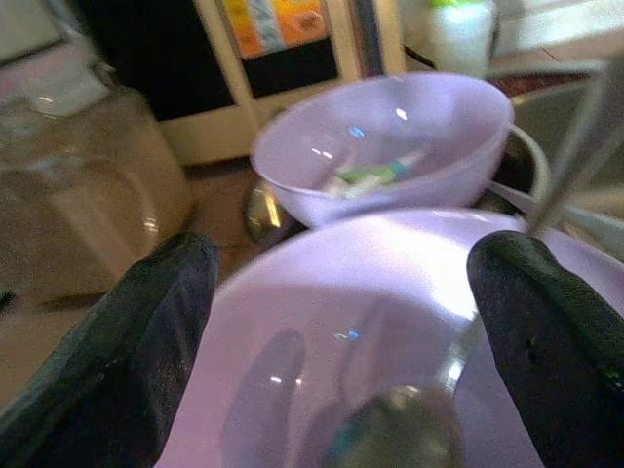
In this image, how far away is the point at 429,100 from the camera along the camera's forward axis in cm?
25.4

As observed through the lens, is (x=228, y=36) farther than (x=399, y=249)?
Yes

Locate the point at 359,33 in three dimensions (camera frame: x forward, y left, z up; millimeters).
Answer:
(268, -30, 137)

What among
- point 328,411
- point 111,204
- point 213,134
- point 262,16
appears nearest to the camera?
point 328,411

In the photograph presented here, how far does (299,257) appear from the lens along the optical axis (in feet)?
0.508

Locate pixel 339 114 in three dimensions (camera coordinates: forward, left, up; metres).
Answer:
(0.268, -0.016, 0.081)

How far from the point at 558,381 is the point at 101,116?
24.3 centimetres

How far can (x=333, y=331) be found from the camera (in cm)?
15.8

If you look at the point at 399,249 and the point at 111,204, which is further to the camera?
the point at 111,204

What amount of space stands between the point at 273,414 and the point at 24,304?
0.260m

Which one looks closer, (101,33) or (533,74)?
(101,33)

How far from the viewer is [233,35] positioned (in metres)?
0.273

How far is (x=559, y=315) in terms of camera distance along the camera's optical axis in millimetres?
64

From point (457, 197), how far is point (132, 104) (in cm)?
20.6

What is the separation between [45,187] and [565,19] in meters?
0.472

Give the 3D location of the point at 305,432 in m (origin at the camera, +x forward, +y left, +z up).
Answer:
(0.145, 0.004, -0.073)

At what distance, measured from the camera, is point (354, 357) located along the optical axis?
0.514 feet

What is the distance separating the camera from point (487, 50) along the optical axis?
32.3cm

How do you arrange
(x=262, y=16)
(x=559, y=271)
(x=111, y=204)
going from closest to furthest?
(x=559, y=271) → (x=111, y=204) → (x=262, y=16)

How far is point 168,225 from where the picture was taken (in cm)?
26.7

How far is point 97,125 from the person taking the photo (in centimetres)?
21.9

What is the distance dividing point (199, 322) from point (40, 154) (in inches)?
6.85
